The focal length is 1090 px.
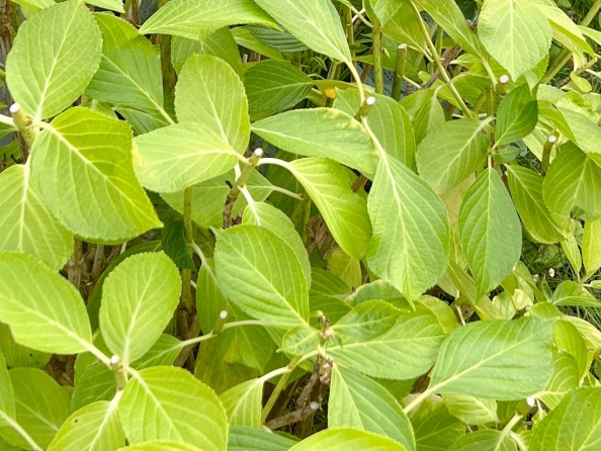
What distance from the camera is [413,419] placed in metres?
1.25

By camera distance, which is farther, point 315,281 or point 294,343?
point 315,281

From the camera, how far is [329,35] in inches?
44.3

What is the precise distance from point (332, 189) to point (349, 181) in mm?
81

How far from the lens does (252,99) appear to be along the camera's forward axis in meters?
1.32

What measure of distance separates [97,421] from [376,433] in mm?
232

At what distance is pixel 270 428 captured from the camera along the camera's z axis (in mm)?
1281

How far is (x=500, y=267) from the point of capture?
114cm

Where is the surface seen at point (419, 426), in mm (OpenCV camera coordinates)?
(134, 226, 1226)

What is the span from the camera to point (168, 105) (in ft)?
4.30

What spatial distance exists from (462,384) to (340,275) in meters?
0.42

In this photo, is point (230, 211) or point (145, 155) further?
point (230, 211)

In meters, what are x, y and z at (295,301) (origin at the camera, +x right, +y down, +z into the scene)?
(0.00, 0.07, 0.99)

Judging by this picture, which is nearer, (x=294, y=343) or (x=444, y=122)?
(x=294, y=343)

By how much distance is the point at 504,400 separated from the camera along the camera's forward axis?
1158 millimetres

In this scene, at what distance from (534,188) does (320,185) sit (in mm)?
358

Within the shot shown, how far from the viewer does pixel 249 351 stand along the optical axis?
1157mm

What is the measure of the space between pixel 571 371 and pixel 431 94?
0.39 meters

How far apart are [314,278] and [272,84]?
242 millimetres

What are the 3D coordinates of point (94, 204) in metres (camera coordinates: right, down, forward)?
(-0.17, -0.02, 0.94)

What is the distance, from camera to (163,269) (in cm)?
98
